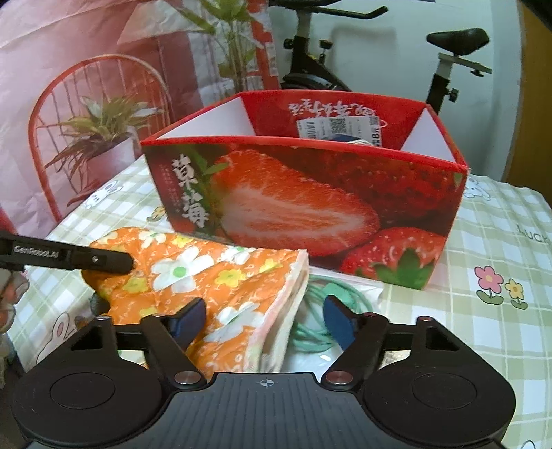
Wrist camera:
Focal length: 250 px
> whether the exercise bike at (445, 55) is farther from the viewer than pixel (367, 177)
yes
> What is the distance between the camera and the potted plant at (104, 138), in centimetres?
52.2 centimetres or so.
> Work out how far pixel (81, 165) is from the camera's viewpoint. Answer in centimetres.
It's about 49.9 centimetres away.
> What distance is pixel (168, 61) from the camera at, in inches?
22.1 inches from the camera.
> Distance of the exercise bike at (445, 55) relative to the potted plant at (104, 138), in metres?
Around 1.090 metres.
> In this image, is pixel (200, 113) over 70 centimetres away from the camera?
no
